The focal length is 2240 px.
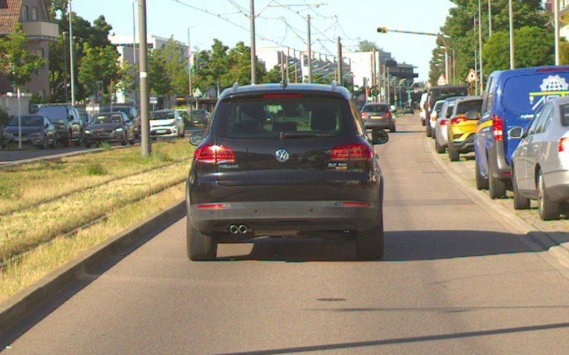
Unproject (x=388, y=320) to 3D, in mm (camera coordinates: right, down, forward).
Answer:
(713, 976, 15344)

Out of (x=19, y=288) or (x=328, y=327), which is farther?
(x=19, y=288)

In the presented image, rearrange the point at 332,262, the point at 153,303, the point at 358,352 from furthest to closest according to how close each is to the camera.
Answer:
the point at 332,262 → the point at 153,303 → the point at 358,352

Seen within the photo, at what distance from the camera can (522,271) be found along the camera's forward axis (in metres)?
19.5

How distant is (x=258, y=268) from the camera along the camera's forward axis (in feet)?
66.1

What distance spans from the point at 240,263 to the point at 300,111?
5.13 ft

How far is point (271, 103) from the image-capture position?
19979 mm

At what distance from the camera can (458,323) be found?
15206 mm

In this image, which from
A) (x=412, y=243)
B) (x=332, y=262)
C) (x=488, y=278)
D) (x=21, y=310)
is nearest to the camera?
(x=21, y=310)

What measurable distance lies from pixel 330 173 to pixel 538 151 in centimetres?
923

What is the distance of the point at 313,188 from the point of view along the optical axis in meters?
19.8

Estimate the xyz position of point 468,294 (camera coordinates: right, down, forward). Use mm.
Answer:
(1422, 901, 17365)

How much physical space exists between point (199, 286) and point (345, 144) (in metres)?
2.47

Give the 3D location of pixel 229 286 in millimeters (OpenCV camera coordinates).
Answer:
(-444, 879, 18149)

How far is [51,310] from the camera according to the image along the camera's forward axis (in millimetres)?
16059

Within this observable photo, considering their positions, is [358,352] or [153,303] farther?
[153,303]

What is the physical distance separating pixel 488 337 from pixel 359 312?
1.79m

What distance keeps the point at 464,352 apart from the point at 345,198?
21.0ft

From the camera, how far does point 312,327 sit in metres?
15.0

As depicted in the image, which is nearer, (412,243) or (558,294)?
(558,294)

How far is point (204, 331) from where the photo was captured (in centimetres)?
1474

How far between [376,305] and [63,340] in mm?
3033

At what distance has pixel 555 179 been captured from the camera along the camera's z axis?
1058 inches
